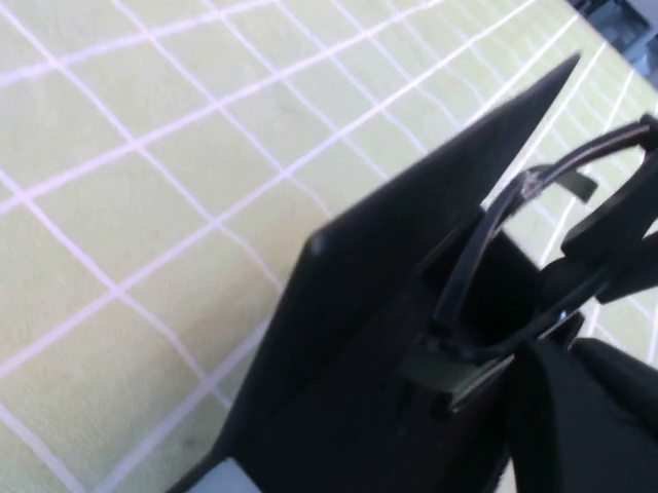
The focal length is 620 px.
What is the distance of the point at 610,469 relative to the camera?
73 millimetres

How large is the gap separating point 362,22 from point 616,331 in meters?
0.225

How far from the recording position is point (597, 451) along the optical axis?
77 mm

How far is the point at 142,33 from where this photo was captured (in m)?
0.251

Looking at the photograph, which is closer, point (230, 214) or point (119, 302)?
point (119, 302)

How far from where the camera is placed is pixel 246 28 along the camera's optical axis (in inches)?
11.46

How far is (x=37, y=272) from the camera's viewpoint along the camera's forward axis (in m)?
0.174

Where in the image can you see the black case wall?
(340, 308)

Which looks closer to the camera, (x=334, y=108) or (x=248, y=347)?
(x=248, y=347)

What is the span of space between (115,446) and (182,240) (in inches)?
2.80

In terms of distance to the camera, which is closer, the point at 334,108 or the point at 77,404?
the point at 77,404

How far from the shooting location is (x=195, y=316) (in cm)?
19.3

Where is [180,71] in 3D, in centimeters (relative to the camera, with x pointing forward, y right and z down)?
(25.1, -5.8, -7.4)

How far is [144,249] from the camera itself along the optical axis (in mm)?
197

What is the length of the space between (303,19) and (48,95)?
0.155m

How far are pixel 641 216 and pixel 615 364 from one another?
1.46 inches

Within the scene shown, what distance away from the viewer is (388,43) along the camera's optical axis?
35.8 cm

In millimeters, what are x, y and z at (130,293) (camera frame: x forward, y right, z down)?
(186, -58, 11)
